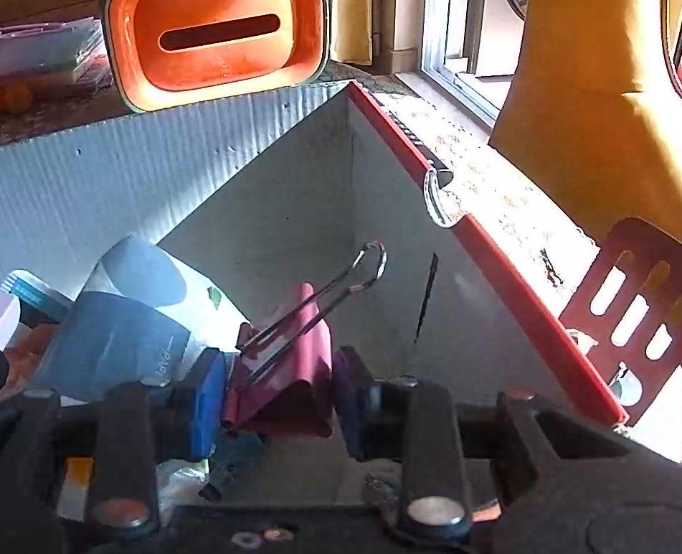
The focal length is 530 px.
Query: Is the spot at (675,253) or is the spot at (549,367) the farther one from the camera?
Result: the spot at (675,253)
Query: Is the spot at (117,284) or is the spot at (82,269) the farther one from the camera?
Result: the spot at (82,269)
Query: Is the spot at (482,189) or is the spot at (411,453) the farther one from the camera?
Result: the spot at (482,189)
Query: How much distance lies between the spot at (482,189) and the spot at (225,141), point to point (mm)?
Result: 200 mm
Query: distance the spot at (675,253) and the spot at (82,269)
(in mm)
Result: 292 mm
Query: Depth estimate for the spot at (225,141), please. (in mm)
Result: 256 mm
